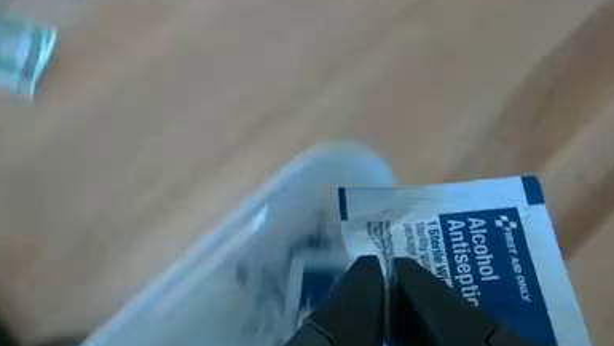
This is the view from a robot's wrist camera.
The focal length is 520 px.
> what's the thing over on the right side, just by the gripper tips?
an alcohol antiseptic wipe packet
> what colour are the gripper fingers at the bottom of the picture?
black
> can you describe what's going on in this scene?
a dark gripper is at the bottom of the view, right by a white and blue alcohol antiseptic packet. behind it there's a blurry, pale see-through container with something dark and blue inside, sitting on a wooden surface. another small packet with some green on it is partly visible in the top left.
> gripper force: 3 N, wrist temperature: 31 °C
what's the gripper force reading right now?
3 N
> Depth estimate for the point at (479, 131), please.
Its depth is about 10.8 inches.
